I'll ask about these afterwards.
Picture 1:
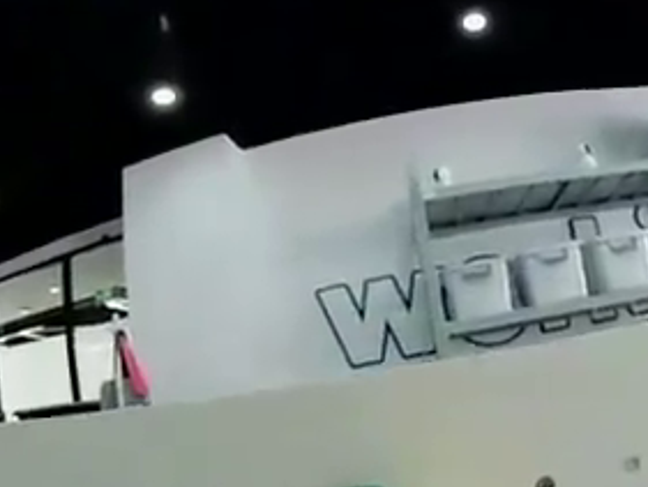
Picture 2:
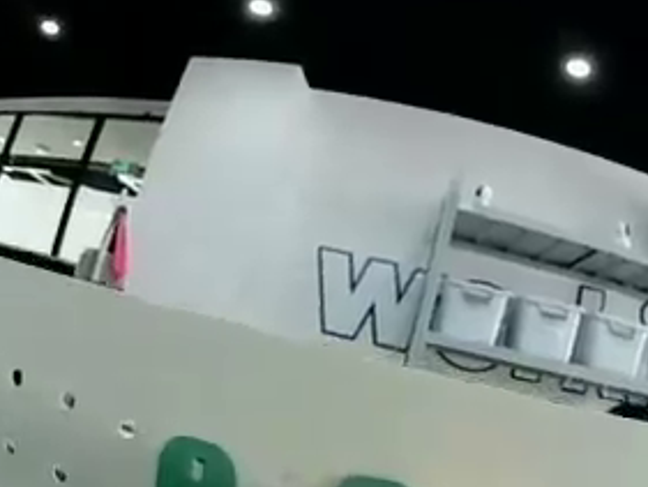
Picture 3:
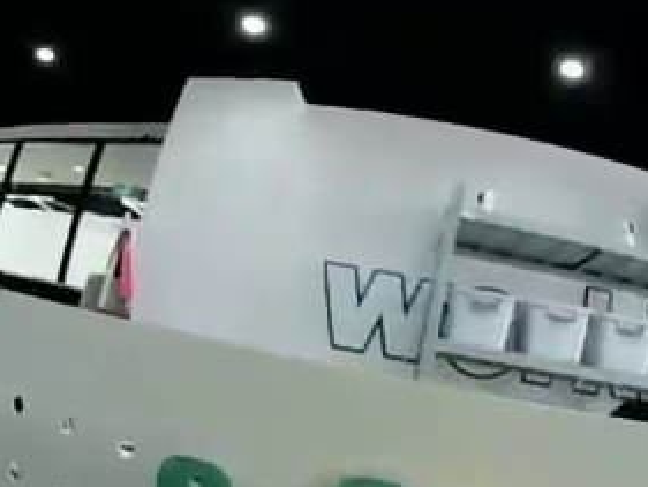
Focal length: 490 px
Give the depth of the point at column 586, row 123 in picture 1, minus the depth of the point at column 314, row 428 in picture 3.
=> 2.43 m
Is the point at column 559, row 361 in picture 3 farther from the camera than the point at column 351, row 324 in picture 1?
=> No
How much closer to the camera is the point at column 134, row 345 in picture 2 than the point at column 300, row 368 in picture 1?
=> 2.35 m
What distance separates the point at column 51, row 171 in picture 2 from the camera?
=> 3.60 m
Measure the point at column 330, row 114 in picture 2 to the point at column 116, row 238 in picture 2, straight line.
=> 1.36 m
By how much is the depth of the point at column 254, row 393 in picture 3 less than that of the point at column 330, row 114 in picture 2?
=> 2.62 m
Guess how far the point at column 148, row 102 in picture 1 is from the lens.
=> 2.68 m
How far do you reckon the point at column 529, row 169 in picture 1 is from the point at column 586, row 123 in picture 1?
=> 0.52 m
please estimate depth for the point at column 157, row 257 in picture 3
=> 2.57 m
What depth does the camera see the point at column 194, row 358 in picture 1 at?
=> 2.49 m
